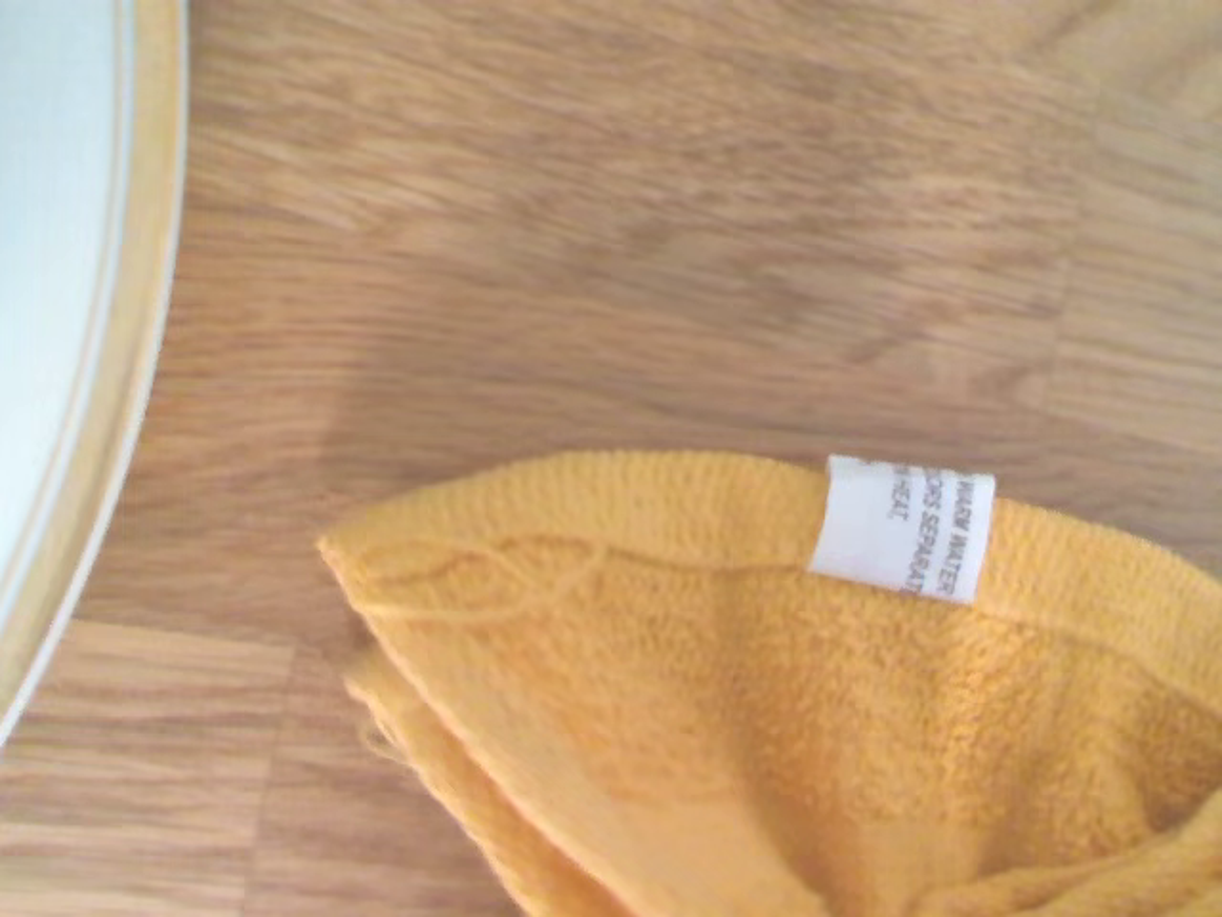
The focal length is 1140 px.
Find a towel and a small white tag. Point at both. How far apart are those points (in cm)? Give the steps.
Towel: pixel (669, 721), depth ≈ 14.7 cm
Small white tag: pixel (905, 530), depth ≈ 15.2 cm
Gap in the image plane ≈ 4.0 cm
Depth gap = 15.2 − 14.7 = 0.5 cm
Distance = √(gap in the image plane² + depth gap²) = √(4.0² + 0.5²) = 4.0 cm
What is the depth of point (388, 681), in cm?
13.8
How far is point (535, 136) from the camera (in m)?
0.15
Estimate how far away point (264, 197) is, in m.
0.14
